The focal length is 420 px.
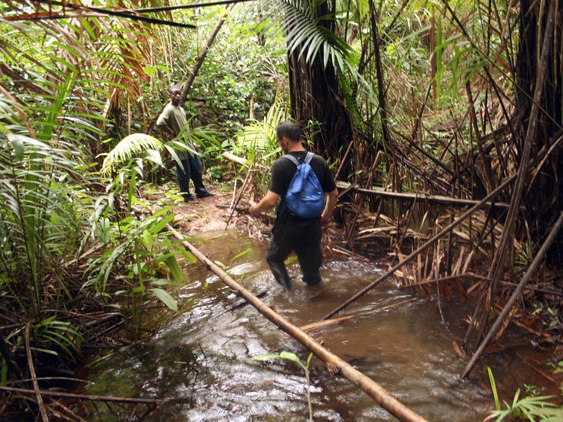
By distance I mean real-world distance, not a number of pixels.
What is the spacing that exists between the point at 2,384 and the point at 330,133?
4.13 m

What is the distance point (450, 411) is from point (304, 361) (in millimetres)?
1019

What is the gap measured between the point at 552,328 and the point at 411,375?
1.04 m

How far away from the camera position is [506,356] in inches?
107

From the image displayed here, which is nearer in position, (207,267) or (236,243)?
(207,267)

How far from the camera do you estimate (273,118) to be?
5.90 m

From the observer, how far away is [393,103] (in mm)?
4981

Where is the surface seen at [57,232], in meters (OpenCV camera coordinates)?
(-1.70, 0.17, 3.20)

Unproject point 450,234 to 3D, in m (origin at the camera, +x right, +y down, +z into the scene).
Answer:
(1.35, 0.19, 3.31)

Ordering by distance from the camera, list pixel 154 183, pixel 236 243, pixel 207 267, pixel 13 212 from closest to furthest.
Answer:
pixel 13 212, pixel 207 267, pixel 236 243, pixel 154 183

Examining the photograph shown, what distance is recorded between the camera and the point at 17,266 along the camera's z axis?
2716mm

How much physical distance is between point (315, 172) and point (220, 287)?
5.48 feet

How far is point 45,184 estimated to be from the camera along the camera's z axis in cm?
279

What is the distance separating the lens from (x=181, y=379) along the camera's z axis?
2832mm

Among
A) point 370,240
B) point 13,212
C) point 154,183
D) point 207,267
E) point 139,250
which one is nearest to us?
point 13,212

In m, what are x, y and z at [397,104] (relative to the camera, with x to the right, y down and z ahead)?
(1.39, -1.28, 4.99)

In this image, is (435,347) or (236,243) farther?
(236,243)

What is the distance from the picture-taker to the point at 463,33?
9.07 feet

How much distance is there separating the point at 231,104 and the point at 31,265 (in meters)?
8.24

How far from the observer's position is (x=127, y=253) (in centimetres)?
351

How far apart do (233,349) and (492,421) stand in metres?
1.79

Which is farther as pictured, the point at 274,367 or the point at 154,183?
the point at 154,183

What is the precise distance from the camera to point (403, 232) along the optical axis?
14.2 ft
